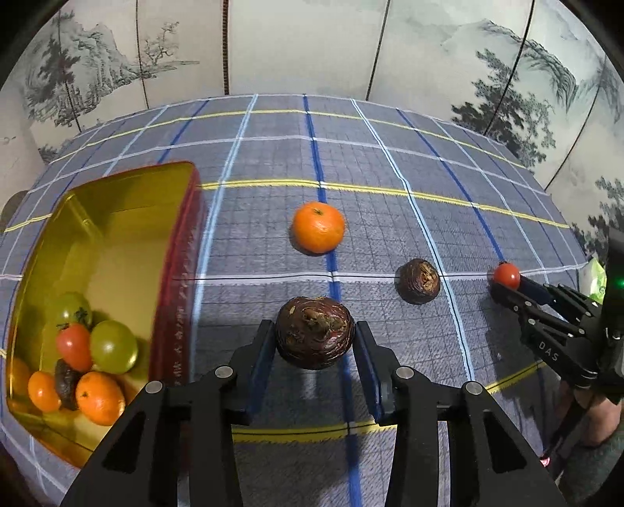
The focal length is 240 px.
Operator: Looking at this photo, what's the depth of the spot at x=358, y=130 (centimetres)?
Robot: 33.7 centimetres.
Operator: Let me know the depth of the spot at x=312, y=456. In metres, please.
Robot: Roughly 0.109 metres from the viewpoint.
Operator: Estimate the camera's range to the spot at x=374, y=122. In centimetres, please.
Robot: Looks like 37.1 centimetres.
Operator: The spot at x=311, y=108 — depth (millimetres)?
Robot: Estimated at 375 millimetres.
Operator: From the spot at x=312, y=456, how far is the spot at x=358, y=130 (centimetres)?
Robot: Roughly 40.8 centimetres.
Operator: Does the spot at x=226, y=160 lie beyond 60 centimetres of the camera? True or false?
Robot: False.
